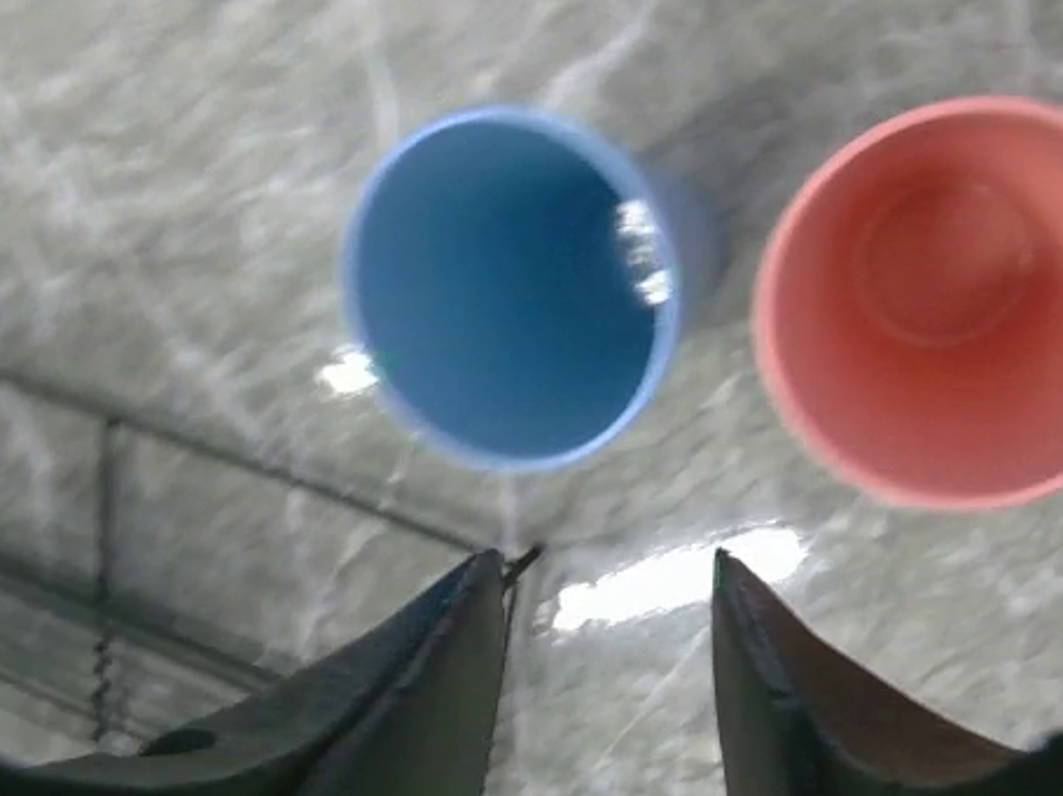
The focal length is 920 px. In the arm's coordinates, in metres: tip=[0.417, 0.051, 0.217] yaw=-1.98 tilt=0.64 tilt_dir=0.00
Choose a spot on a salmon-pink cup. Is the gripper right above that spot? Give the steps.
Salmon-pink cup: at (973, 306)
Spot straight below the gripper: (784, 361)
Error right in the picture ≈ 0.062 m
Error up in the picture ≈ 0.023 m
Picture right, in the arm's axes = (cos(yaw), sin(yaw)) = (cos(-1.98), sin(-1.98)) = (-0.398, -0.917)
Picture up, in the arm's axes = (-sin(yaw), cos(yaw)) = (0.917, -0.398)
Move = error right * picture right + error up * picture up = 0.062 * (-0.398, -0.917) + 0.023 * (0.917, -0.398) = (-0.004, -0.066) m
New position = tip + move = (0.417, 0.051) + (-0.004, -0.066) = (0.413, -0.015) m
Distance to move = sqrt((-0.004)^2 + (-0.066)^2) = 0.066 m
Lined up (within 0.02 m)? 0.066 >= 0.02, so no
